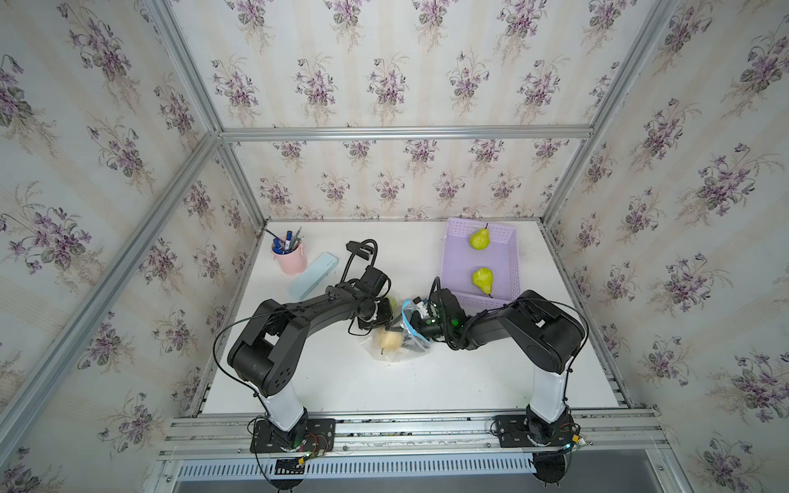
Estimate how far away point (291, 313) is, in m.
0.51
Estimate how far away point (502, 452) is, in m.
0.73
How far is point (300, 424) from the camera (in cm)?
64.9
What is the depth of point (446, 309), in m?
0.75
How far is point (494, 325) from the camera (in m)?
0.61
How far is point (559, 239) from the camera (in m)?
1.21
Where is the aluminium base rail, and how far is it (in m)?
(455, 448), 0.733 m
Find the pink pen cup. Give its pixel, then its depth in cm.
(293, 262), 105.7 cm
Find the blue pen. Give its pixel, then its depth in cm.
(289, 233), 101.6 cm
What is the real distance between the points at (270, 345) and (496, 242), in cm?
88.8
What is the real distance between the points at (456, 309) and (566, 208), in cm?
72.0
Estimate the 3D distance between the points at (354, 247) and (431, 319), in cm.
42.3
